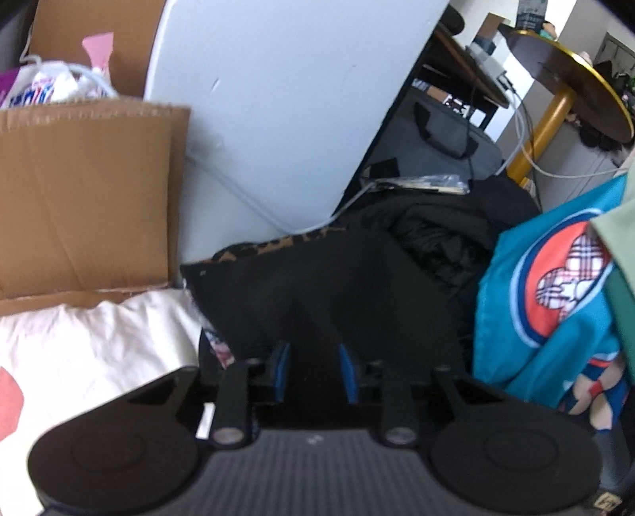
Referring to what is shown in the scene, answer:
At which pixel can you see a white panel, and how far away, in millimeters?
[277,103], 219 millimeters

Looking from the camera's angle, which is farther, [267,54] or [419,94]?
[419,94]

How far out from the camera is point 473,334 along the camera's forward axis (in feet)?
0.994

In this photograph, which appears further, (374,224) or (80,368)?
(374,224)

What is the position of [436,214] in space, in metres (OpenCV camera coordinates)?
(0.147, -0.070, 0.320)

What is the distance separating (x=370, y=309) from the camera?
0.244m

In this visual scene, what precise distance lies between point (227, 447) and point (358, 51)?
27.9 centimetres

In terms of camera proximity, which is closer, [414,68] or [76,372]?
[76,372]

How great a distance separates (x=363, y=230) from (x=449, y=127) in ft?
1.238

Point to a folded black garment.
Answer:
[329,289]

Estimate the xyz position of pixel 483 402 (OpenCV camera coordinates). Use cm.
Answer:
(4.9, 3.7, 6.7)

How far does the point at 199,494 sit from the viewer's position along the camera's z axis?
3.8 cm

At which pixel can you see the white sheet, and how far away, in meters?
(91, 349), 0.198 meters

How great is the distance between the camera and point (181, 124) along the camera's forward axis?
17.1 centimetres

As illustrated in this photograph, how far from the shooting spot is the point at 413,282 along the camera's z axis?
295mm

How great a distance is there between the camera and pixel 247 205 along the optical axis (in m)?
0.299

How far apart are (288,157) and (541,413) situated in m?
0.277

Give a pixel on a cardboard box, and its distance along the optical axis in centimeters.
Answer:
(83, 206), 17.8 centimeters

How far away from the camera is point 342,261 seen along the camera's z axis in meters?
0.261

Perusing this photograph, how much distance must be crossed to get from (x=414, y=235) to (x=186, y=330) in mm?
278

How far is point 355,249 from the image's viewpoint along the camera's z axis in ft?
0.920
